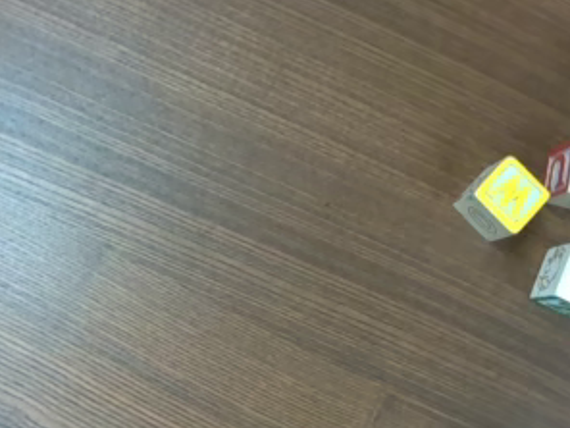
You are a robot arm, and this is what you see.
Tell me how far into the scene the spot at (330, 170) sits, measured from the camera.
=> About 34.2 centimetres.
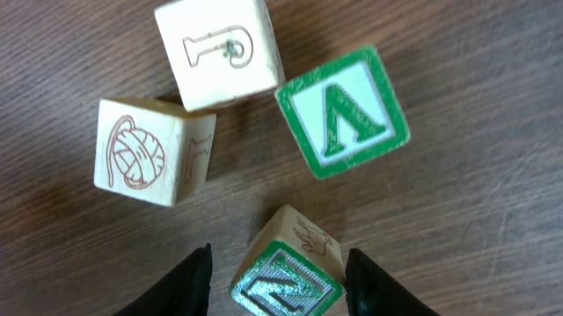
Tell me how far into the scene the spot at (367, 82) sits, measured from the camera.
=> About 7.7 centimetres.
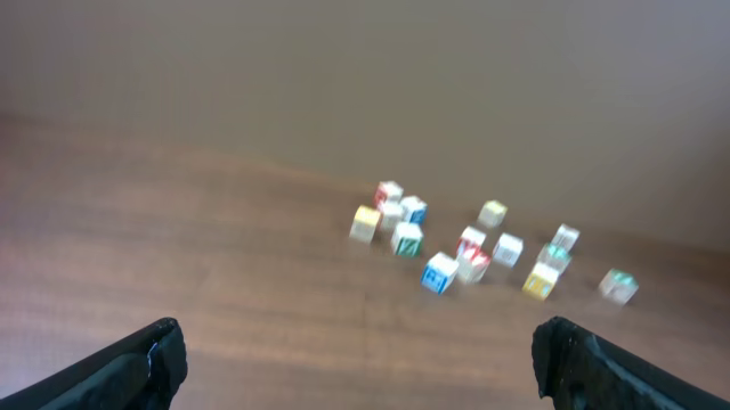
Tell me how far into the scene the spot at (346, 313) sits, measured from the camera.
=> About 37.0 centimetres.
